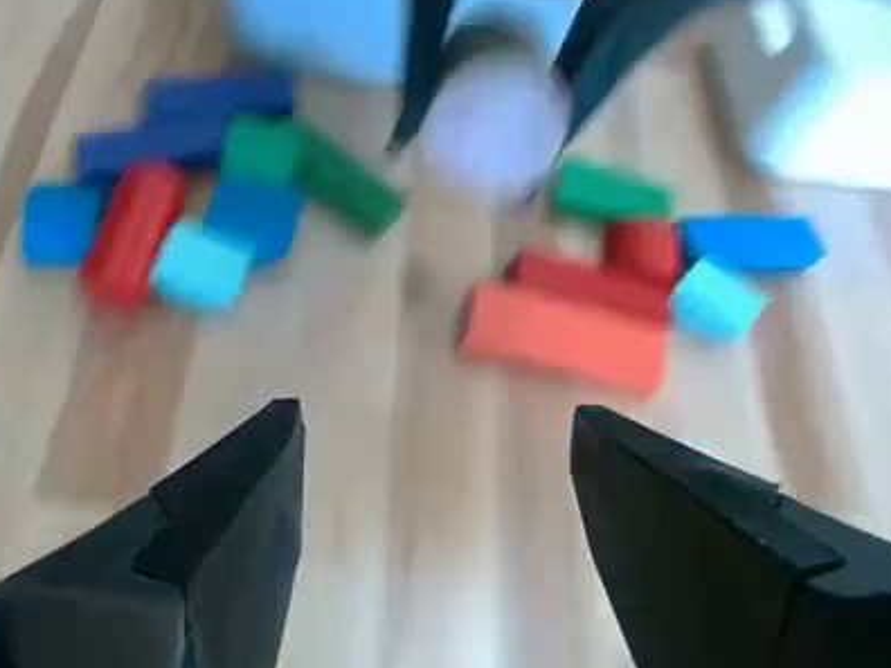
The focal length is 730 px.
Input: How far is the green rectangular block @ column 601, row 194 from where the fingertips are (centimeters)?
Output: I'd put it at 30.0 centimeters.
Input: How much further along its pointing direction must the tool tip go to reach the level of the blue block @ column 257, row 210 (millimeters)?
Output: About 228 millimeters, forward only.
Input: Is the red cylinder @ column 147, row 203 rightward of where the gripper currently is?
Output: No
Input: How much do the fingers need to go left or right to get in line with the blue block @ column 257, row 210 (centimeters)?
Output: I'd say 6.4 centimeters to the left.
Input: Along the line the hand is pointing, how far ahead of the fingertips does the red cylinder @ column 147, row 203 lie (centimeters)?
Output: The red cylinder @ column 147, row 203 is 21.6 centimeters ahead.
